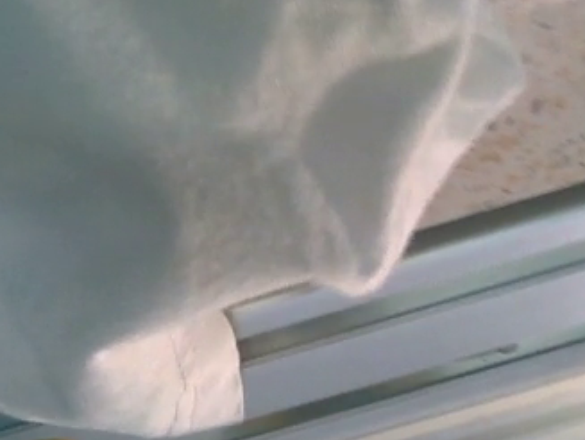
distance from camera to the point at (467, 206) (millimeters) = 165
which nearer the point at (285, 412) vs the point at (417, 111) = point at (417, 111)
the point at (154, 33) camera distance (millimeters) = 134
the point at (4, 72) depth from viewpoint (millimeters) = 134
farthest of the point at (324, 360) and the point at (83, 115) = point at (324, 360)
3D dist the point at (467, 206) to the point at (154, 33) (millimeters) = 82
spatial distance the point at (324, 360) to the point at (417, 111) (millimeters) = 73
